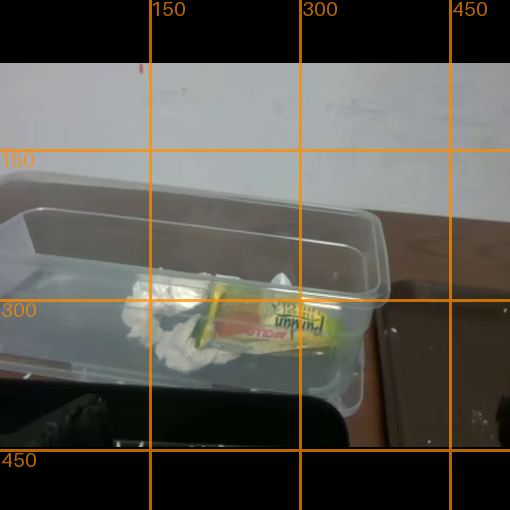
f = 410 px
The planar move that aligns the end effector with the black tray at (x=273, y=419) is 1.8 centimetres left and 13.0 centimetres down.
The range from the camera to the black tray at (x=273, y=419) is 26.2 centimetres.
